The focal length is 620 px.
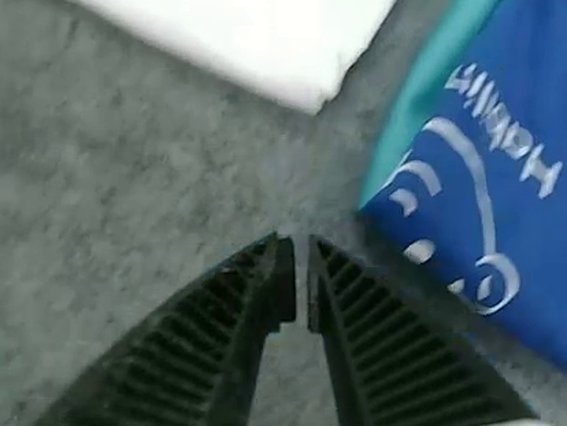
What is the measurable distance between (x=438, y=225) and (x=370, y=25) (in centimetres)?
9.3

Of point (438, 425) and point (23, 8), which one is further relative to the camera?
point (23, 8)

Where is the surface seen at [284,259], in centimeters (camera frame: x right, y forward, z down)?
(0.0, 13.3, 1.0)

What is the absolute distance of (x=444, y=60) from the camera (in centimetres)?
27.6

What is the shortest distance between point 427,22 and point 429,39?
1.1 cm

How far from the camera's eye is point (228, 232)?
0.835ft

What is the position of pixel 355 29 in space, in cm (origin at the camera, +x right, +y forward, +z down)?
(3.1, 26.6, -8.0)

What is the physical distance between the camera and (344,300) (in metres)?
0.12

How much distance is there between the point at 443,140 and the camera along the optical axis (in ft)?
0.84

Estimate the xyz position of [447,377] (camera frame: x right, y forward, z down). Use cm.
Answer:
(2.4, 9.3, 2.5)

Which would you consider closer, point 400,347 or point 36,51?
point 400,347

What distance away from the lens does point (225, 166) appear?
0.25 m

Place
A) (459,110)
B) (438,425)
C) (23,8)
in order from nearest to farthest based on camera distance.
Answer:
(438,425) < (23,8) < (459,110)

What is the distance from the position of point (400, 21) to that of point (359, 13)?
2.9 centimetres

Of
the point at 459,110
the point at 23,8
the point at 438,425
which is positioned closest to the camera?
the point at 438,425

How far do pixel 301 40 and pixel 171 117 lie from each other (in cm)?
6.4

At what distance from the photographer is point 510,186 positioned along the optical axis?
271 mm

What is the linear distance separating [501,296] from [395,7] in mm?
141

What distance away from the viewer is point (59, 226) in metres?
0.23

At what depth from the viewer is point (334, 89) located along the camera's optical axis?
266mm

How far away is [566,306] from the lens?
27.6cm

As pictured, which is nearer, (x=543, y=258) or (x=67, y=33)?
(x=67, y=33)
